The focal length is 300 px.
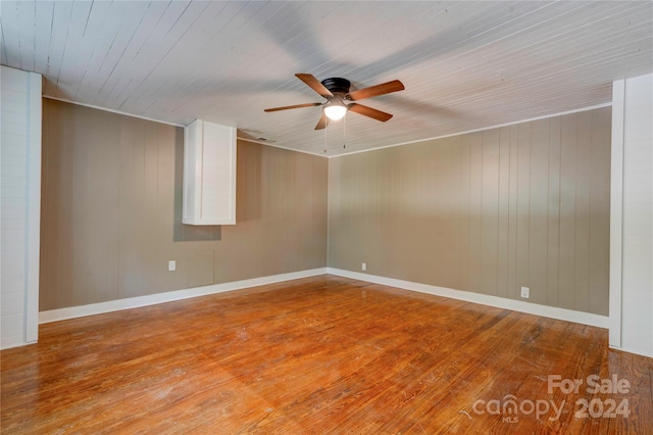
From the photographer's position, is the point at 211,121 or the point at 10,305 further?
the point at 211,121

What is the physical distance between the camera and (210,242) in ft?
15.0

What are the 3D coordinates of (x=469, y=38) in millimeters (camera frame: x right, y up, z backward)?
(1010, 1262, -2094)

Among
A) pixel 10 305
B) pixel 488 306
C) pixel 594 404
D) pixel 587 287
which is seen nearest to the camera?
pixel 594 404

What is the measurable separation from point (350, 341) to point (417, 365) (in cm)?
69

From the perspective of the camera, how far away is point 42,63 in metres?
2.54

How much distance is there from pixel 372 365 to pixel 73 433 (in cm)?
194

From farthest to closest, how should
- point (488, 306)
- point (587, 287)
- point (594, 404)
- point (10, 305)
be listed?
point (488, 306), point (587, 287), point (10, 305), point (594, 404)

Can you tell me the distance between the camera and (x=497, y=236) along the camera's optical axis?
4.05 m

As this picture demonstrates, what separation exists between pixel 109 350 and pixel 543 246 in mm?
4793

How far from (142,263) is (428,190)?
4283mm

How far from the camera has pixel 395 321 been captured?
137 inches

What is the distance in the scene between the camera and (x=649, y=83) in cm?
259

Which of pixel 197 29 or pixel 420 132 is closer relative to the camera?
pixel 197 29

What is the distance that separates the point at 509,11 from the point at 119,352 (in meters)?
3.89

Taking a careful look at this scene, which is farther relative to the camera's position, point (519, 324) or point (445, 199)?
point (445, 199)

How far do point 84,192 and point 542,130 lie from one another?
18.4ft

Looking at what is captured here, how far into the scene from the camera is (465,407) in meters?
1.89

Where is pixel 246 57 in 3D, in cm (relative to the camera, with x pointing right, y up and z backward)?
(-64, 127, -237)

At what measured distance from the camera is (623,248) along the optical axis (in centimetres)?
269

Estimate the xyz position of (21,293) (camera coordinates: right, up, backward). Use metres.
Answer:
(-2.76, -0.69, -2.69)

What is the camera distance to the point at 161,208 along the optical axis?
4.10 metres

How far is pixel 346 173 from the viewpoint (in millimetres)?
6000
